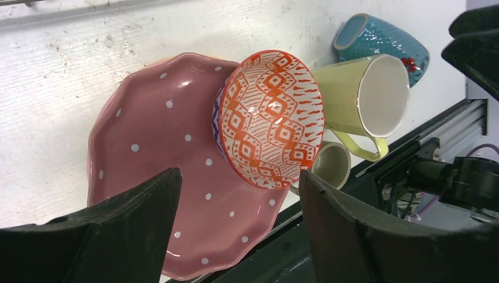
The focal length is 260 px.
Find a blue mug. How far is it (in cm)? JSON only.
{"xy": [368, 36], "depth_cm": 30.4}
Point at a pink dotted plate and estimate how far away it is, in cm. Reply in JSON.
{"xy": [151, 135], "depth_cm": 21.1}
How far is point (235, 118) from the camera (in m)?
0.25
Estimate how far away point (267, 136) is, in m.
0.27
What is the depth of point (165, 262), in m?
0.21
